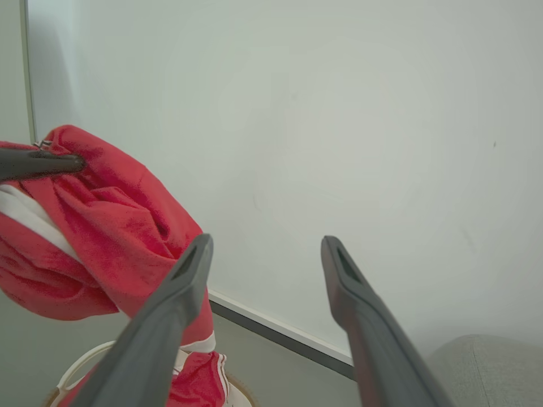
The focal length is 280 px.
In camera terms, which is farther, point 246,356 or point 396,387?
point 246,356

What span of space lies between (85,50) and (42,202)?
33.13 inches

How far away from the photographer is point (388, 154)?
520 millimetres

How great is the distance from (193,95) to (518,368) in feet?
2.52

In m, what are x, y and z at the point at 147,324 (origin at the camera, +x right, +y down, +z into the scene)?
(-0.032, 0.031, 0.068)

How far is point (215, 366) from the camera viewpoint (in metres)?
0.44

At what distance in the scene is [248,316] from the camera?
0.74m

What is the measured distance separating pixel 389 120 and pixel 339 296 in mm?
500

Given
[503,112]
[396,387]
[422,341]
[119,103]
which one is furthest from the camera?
[119,103]

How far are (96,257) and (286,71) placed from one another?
1.702 feet

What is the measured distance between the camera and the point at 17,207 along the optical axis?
0.476 feet

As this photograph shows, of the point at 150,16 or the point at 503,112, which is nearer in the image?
the point at 503,112

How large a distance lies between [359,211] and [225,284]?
427 mm

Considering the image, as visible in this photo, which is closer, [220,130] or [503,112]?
[503,112]

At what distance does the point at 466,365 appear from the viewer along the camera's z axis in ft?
1.20

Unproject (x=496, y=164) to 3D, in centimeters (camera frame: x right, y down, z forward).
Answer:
(37.3, -6.5, 45.3)

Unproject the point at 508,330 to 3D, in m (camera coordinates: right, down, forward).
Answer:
(0.457, 0.244, 0.496)

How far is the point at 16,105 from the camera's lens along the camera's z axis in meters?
0.66

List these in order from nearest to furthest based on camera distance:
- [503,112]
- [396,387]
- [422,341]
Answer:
1. [396,387]
2. [503,112]
3. [422,341]

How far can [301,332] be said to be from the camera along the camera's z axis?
69.1 centimetres

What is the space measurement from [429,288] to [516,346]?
7.22 inches

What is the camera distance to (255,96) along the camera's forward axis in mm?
601

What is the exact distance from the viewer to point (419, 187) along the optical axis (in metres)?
0.51
